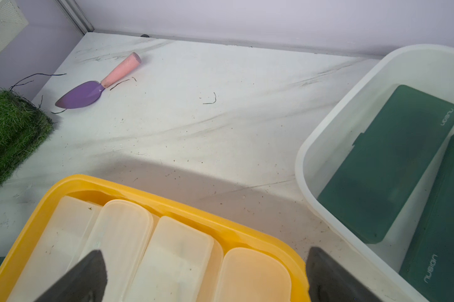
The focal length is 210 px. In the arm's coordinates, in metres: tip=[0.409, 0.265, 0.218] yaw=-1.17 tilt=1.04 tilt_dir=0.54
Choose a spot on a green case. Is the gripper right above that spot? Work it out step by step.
Green case: at (365, 194)
Spot straight below the gripper: (237, 273)
Gap right in the picture ≈ 0.150 m
Gap up in the picture ≈ 0.072 m
Picture right, in the arm's axes = (cos(yaw), sin(yaw)) = (cos(-1.17), sin(-1.17)) = (0.390, -0.921)
Picture up, in the arm's axes = (-sin(yaw), cos(yaw)) = (0.921, 0.390)
Move = gap right × picture right + gap up × picture up = 0.150 × (0.390, -0.921) + 0.072 × (0.921, 0.390) = (0.125, -0.110) m
New position = tip + move = (0.409, 0.265) + (0.125, -0.110) = (0.534, 0.155) m
Distance to move = √(0.125² + (-0.110)²) = 0.167 m
Lined up (within 0.02 m)? 0.167 ≥ 0.02, so no
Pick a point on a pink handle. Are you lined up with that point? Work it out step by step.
Pink handle: at (132, 61)
Spot straight below the gripper: (237, 273)
Gap right in the picture ≈ -0.193 m
Gap up in the picture ≈ 0.361 m
Picture right, in the arm's axes = (cos(yaw), sin(yaw)) = (cos(-1.17), sin(-1.17)) = (0.390, -0.921)
Picture up, in the arm's axes = (-sin(yaw), cos(yaw)) = (0.921, 0.390)
Move = gap right × picture right + gap up × picture up = -0.193 × (0.390, -0.921) + 0.361 × (0.921, 0.390) = (0.257, 0.319) m
New position = tip + move = (0.409, 0.265) + (0.257, 0.319) = (0.666, 0.584) m
Distance to move = √(0.257² + 0.319²) = 0.410 m
Lined up (within 0.02 m)? 0.410 ≥ 0.02, so no
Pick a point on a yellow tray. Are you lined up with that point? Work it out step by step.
Yellow tray: at (92, 189)
Spot straight below the gripper: (237, 273)
Gap right in the picture ≈ -0.191 m
Gap up in the picture ≈ 0.093 m
Picture right, in the arm's axes = (cos(yaw), sin(yaw)) = (cos(-1.17), sin(-1.17)) = (0.390, -0.921)
Picture up, in the arm's axes = (-sin(yaw), cos(yaw)) = (0.921, 0.390)
Move = gap right × picture right + gap up × picture up = -0.191 × (0.390, -0.921) + 0.093 × (0.921, 0.390) = (0.011, 0.212) m
New position = tip + move = (0.409, 0.265) + (0.011, 0.212) = (0.420, 0.477) m
Distance to move = √(0.011² + 0.212²) = 0.212 m
Lined up (within 0.02 m)? 0.212 ≥ 0.02, so no
